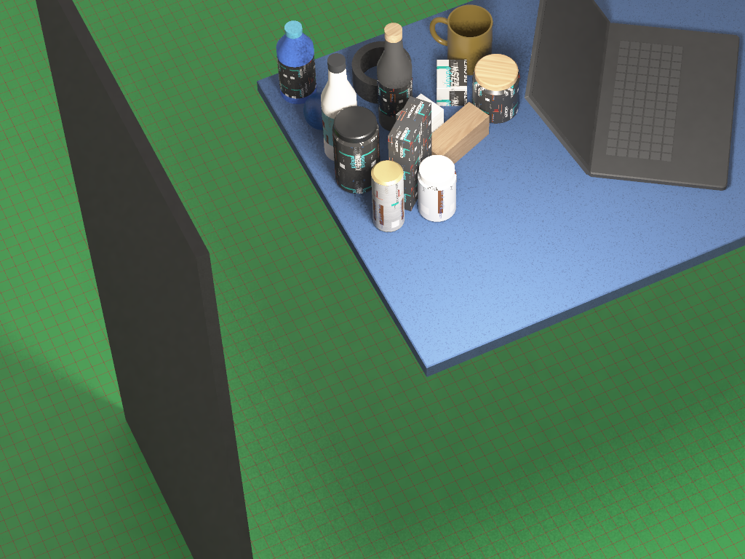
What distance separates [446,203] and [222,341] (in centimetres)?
110.5

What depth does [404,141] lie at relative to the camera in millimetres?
3706

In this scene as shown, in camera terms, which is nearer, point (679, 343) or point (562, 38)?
point (562, 38)

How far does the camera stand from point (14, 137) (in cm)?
512.1

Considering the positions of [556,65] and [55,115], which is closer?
[556,65]

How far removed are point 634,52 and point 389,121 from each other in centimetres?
46.3

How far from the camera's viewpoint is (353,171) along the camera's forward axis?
150.48 inches

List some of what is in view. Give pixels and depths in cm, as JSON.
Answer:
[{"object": "jar", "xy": [355, 148], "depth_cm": 377.3}, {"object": "laptop", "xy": [634, 95], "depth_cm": 397.4}]

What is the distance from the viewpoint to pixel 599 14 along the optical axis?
404.5 centimetres

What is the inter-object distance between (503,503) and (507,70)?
3.359 feet

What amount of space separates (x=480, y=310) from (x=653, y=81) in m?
0.57

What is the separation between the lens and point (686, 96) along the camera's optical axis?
3.97 metres

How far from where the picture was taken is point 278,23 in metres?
5.30

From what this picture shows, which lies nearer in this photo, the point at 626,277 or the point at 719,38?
the point at 626,277

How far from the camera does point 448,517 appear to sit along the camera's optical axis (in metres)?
4.51

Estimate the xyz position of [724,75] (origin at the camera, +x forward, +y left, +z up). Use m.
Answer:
(3.996, -0.617, 0.358)

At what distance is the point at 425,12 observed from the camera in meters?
5.31

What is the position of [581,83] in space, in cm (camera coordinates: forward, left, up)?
(392.1, -36.0, 33.8)
